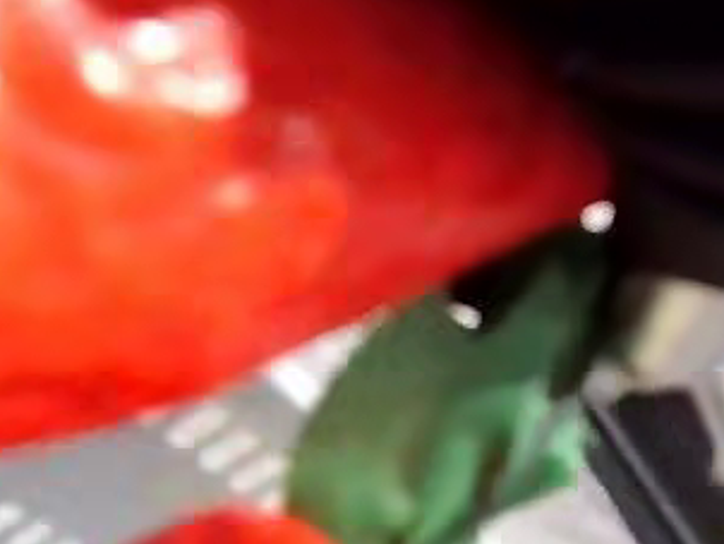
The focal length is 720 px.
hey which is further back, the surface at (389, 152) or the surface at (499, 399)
surface at (499, 399)
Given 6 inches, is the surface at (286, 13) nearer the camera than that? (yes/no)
Yes.
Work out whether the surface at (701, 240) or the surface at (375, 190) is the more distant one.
surface at (701, 240)
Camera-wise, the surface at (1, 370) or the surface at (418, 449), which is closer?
surface at (1, 370)
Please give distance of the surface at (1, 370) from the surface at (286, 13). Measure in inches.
1.4
